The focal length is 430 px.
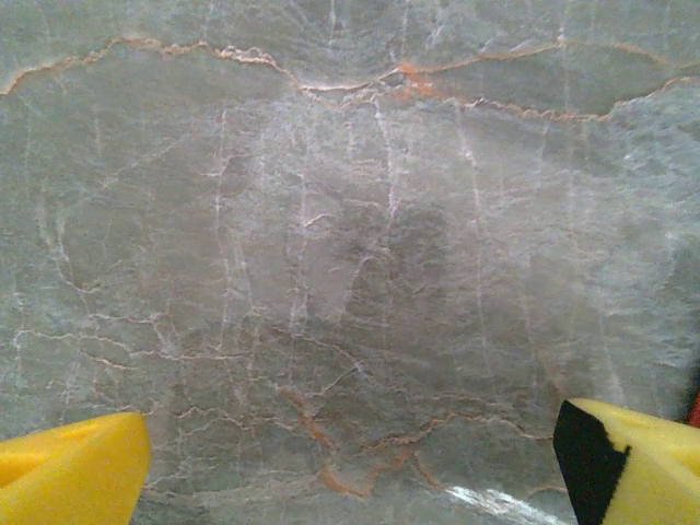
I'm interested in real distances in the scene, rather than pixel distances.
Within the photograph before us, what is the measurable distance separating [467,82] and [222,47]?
0.061m

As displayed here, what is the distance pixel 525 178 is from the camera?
0.102 m

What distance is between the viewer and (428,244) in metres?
0.105

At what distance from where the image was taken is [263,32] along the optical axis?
0.106 meters

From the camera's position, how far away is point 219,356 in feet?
0.364

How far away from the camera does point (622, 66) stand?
0.323ft

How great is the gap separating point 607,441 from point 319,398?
0.062 m

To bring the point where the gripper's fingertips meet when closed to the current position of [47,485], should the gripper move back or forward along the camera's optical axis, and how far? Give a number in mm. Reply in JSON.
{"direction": "back", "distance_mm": 28}

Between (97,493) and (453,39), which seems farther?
(453,39)

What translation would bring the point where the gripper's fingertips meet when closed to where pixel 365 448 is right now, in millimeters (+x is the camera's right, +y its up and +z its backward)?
(4, -12, -15)

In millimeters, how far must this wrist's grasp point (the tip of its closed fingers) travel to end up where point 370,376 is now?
16

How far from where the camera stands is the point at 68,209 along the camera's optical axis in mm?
113

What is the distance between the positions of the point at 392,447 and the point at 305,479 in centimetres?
2.4

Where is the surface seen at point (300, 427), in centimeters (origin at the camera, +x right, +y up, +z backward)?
(-1.1, -4.2, -11.0)

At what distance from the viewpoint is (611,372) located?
0.102m

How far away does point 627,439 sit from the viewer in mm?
71

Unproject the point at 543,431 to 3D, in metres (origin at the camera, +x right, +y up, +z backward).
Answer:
(0.048, -0.041, -0.104)

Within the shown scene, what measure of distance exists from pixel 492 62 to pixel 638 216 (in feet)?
0.163

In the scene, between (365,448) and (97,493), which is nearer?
(97,493)

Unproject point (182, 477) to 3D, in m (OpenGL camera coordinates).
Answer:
(-0.043, -0.057, -0.113)

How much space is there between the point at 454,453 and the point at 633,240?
0.067m

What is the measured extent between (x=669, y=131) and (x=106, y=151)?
0.138 m

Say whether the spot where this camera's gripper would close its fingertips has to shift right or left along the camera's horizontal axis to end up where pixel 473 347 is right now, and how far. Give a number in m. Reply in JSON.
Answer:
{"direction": "right", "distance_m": 0.030}

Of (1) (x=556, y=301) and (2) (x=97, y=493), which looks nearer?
(2) (x=97, y=493)

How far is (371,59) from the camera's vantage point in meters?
0.104
